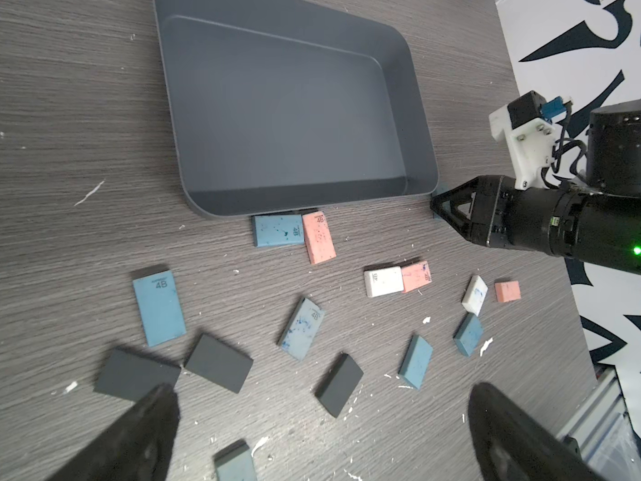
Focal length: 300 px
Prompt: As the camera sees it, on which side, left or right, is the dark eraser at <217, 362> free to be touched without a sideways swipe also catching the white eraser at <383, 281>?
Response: Left.

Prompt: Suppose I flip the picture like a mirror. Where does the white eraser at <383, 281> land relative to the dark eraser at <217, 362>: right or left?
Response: Left.

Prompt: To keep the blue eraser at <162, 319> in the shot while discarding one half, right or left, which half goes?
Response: Right.

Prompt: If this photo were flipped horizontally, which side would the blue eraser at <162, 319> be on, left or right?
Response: Right.

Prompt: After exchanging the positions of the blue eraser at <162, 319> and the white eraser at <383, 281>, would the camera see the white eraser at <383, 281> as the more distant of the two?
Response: No.

